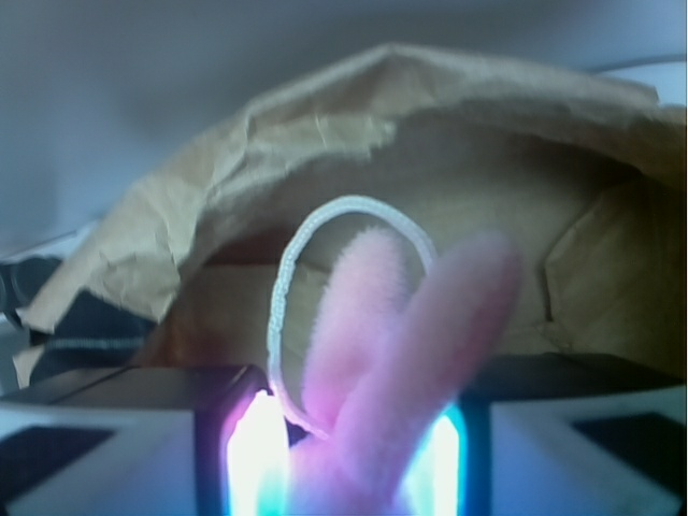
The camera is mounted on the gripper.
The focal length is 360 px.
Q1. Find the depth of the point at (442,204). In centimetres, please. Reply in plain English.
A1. The camera sees the point at (442,204) at a depth of 16.8 centimetres.

